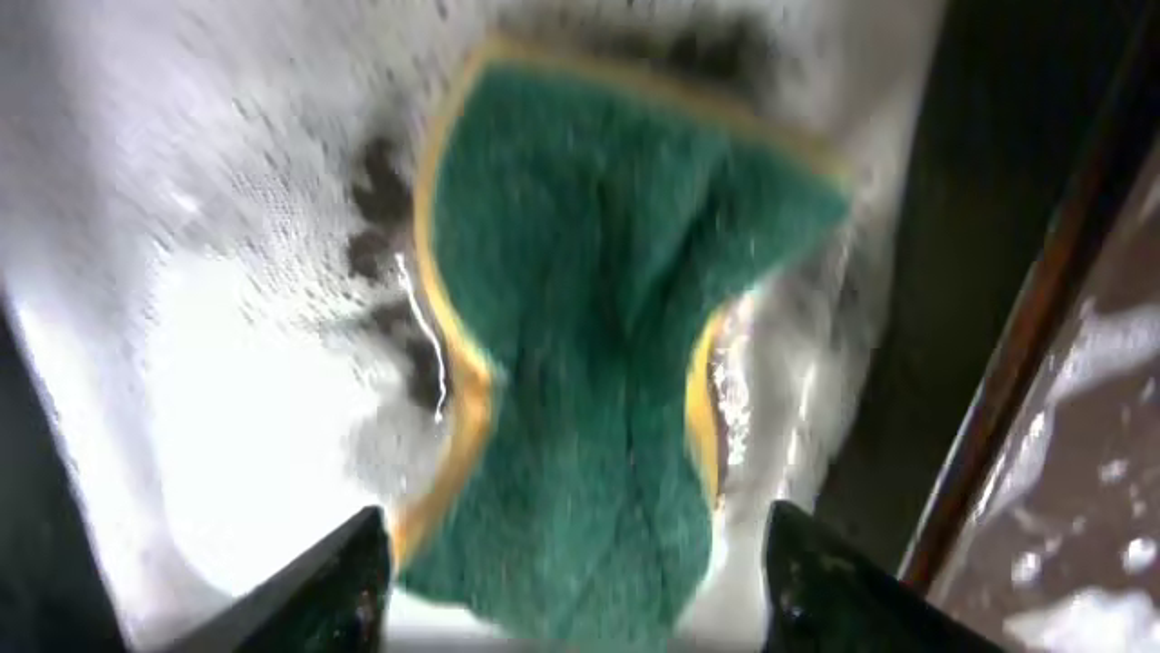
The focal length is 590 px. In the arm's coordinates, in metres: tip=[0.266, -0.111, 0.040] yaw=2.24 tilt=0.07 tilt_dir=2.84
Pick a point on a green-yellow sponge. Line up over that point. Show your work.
Green-yellow sponge: at (599, 345)
Spot straight below the gripper: (573, 464)
Gap right in the image ~ 0.006 m
Gap up in the image ~ 0.023 m
Image right, in the arm's axes = (cos(yaw), sin(yaw)) = (cos(2.24), sin(2.24)) = (-0.620, 0.784)
Image up, in the arm's axes = (-sin(yaw), cos(yaw)) = (-0.784, -0.620)
Move = gap right * image right + gap up * image up = 0.006 * (-0.620, 0.784) + 0.023 * (-0.784, -0.620) = (-0.022, -0.010) m
New position = tip + move = (0.266, -0.111) + (-0.022, -0.010) = (0.244, -0.121) m
Length of the move = sqrt((-0.022)**2 + (-0.010)**2) = 0.024 m
Lined up to begin with (within 0.02 m)? 0.024 >= 0.02, so no
